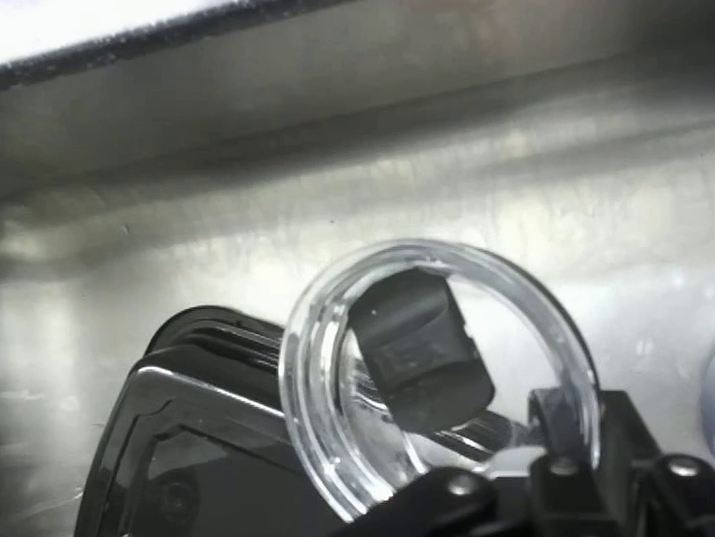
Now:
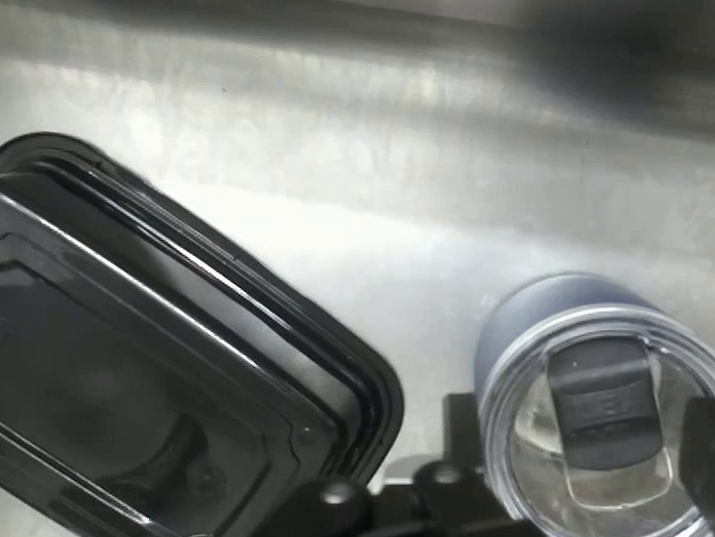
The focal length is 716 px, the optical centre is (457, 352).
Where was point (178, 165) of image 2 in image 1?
hidden
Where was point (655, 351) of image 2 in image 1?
moved
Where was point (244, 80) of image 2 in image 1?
[347, 205]
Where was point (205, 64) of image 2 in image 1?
[310, 202]
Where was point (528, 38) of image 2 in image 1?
[606, 71]
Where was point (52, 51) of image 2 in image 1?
[181, 234]
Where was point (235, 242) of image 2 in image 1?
hidden
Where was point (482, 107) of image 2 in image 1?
[578, 152]
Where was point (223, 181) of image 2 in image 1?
hidden
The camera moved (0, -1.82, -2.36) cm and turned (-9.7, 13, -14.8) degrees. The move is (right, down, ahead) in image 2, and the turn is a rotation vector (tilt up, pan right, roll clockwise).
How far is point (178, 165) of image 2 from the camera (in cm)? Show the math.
Same point in image 1: hidden, so can't triangulate
Estimated depth: about 31.7 cm
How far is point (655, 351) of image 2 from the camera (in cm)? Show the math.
Same point in image 1: it moved, so can't triangulate
Estimated depth: about 22.7 cm
